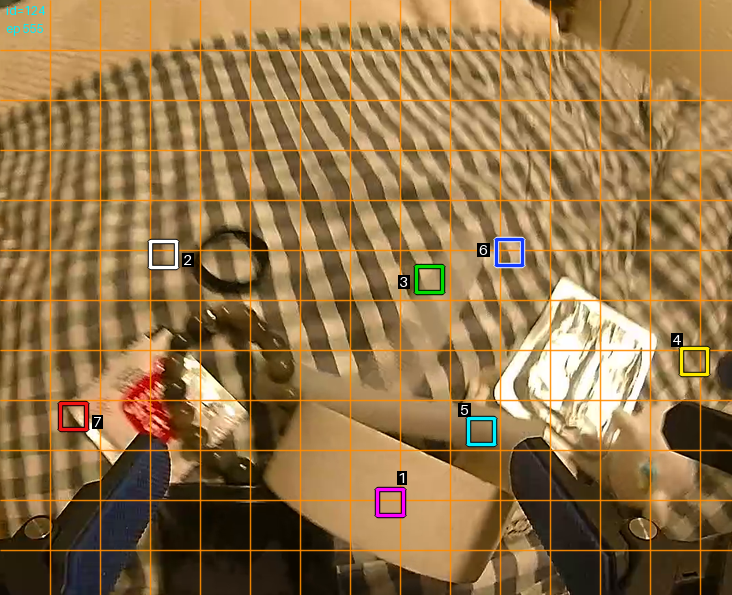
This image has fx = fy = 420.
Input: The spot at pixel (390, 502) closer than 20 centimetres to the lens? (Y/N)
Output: Y
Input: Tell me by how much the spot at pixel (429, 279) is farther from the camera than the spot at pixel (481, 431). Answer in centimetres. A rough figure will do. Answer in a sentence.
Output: The extra depth of the spot at pixel (429, 279) over the spot at pixel (481, 431) is 6 centimetres.
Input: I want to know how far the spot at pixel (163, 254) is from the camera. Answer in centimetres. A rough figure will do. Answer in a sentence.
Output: The z-distance from the camera to the spot at pixel (163, 254) is 20 centimetres.
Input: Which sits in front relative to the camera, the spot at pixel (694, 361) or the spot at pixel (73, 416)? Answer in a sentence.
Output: Between the spot at pixel (694, 361) and the spot at pixel (73, 416), the lens is nearest to the spot at pixel (73, 416).
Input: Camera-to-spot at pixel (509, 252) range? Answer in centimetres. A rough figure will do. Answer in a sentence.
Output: The spot at pixel (509, 252) lies at roughly 22 centimetres from the camera.
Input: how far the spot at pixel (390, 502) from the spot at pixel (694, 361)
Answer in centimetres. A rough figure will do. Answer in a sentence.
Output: The spot at pixel (694, 361) lies at a distance from the spot at pixel (390, 502) of about 22 centimetres.
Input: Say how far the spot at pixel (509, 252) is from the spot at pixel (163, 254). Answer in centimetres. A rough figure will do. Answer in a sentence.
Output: A straight line from the spot at pixel (509, 252) to the spot at pixel (163, 254) would be 19 centimetres long.
